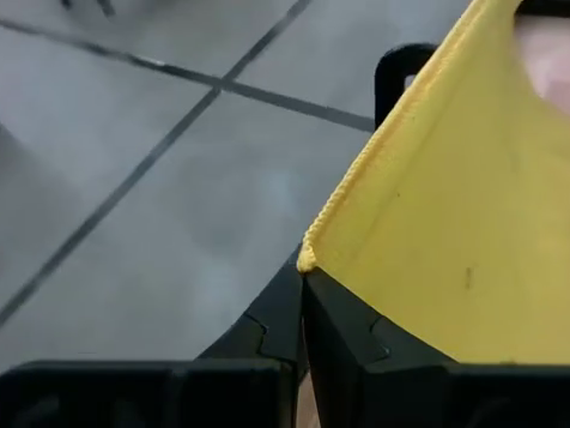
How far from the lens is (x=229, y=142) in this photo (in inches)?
63.94

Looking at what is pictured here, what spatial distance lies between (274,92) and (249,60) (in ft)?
1.00

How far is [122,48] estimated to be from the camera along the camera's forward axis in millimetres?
2258

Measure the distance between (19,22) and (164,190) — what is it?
2.39 metres

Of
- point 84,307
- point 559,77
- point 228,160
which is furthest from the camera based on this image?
point 228,160

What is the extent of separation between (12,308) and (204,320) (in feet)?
2.67

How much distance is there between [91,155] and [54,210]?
1.032 ft

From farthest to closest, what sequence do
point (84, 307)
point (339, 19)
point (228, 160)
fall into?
point (339, 19)
point (228, 160)
point (84, 307)

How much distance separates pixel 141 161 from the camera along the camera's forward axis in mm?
1692

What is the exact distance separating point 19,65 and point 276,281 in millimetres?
3104

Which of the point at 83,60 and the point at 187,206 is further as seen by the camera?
the point at 83,60

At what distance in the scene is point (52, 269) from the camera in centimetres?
148.8

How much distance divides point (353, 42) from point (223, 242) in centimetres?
111.5

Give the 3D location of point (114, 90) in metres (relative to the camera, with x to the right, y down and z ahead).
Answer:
(-0.921, -0.665, 2.056)

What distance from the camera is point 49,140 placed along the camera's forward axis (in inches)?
76.68

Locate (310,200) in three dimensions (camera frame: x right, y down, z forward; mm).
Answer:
(89, -46, 1366)

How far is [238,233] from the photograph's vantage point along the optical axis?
4.486 feet

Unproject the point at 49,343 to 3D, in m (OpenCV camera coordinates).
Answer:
(-0.822, 0.452, 1.311)

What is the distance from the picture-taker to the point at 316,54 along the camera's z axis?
70.80 inches

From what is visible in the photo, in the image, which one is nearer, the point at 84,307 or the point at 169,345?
the point at 169,345

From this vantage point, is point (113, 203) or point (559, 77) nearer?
point (559, 77)

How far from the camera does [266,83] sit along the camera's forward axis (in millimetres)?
1772

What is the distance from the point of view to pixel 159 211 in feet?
4.96
